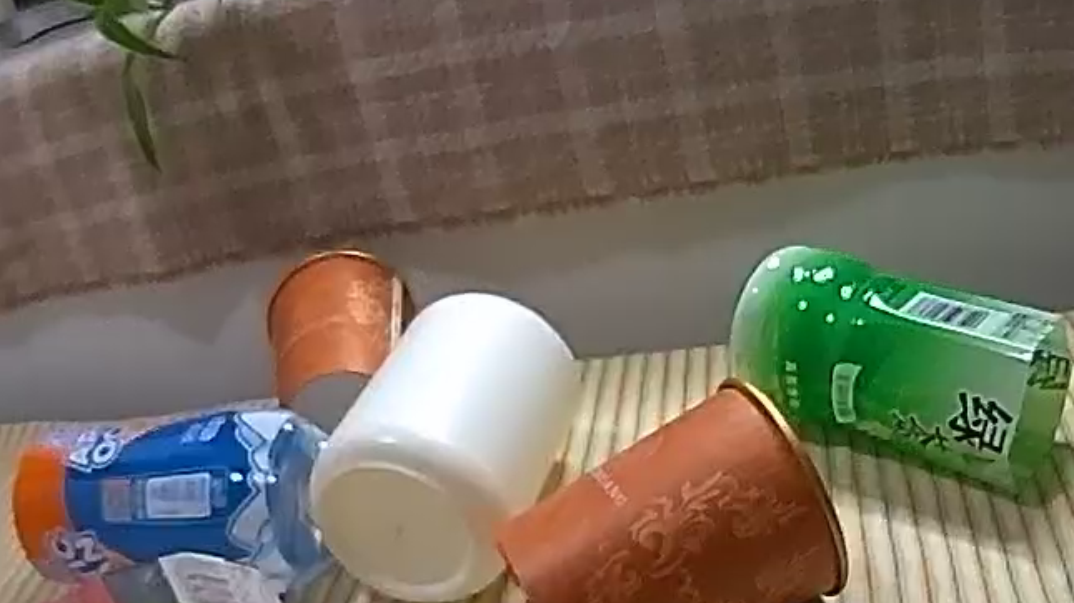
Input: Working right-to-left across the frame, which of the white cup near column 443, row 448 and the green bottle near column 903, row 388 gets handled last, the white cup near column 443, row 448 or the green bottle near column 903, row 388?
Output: The white cup.
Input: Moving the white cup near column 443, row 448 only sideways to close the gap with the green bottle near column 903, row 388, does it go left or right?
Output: Right.
